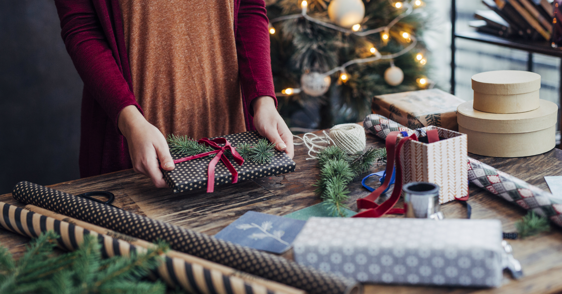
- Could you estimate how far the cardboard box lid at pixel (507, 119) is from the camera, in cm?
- 109.7 centimeters.
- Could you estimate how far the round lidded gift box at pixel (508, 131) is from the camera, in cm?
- 110.2 centimeters.
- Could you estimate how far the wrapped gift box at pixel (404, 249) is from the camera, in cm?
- 73.2 centimeters.
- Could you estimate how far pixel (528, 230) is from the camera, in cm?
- 82.6 centimeters.
